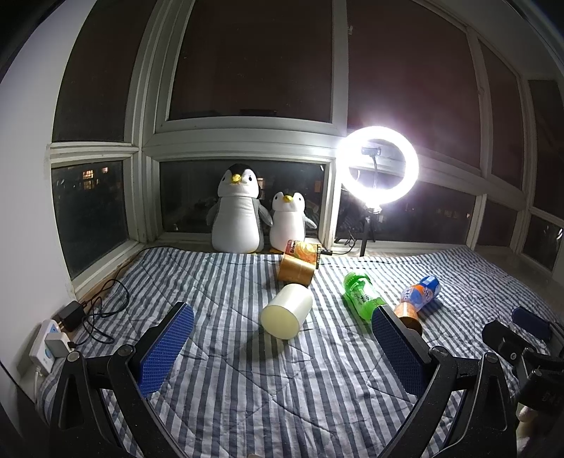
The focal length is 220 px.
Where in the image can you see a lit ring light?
(379, 166)

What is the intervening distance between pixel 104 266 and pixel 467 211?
5.280 feet

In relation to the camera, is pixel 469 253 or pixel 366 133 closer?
pixel 366 133

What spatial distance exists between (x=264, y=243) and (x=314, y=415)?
591mm

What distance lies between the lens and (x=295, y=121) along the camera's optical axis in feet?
2.12

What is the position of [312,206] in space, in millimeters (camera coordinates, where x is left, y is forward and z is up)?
(-109, 810, 124)

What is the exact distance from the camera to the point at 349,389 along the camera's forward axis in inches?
10.12

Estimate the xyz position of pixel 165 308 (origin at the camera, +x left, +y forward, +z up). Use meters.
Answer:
(0.252, 0.399, -0.147)

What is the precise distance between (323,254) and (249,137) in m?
0.48

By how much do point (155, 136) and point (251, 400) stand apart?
817 millimetres

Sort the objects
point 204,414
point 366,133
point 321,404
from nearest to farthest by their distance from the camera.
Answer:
point 204,414
point 321,404
point 366,133

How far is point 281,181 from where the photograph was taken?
0.77 meters

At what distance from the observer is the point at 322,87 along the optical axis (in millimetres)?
623

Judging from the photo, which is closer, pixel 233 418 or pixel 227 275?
pixel 233 418

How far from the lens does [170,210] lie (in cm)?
78.5

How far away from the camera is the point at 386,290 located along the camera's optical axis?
1.735 feet

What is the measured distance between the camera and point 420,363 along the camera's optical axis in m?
0.06

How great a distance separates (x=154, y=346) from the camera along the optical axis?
7.0cm

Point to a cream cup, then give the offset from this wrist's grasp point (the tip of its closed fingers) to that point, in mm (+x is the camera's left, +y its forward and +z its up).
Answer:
(287, 311), offset (-8, 212, -82)
